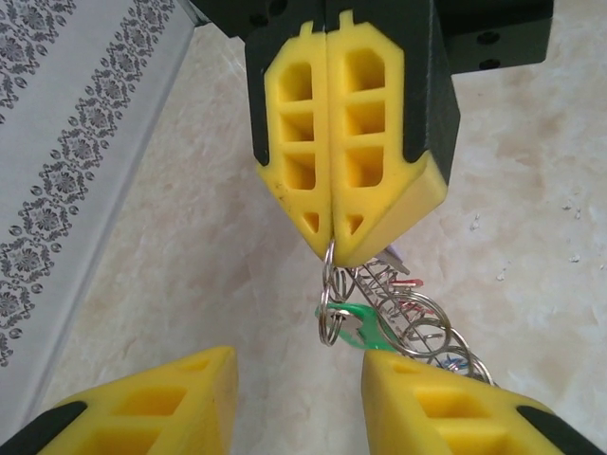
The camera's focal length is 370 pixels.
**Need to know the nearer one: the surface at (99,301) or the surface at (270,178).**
surface at (270,178)

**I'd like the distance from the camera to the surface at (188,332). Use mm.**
413

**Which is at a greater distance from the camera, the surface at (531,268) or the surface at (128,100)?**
surface at (128,100)

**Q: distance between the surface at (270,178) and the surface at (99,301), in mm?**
477

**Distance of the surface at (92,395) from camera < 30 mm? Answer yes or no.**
No.

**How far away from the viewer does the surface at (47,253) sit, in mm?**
510

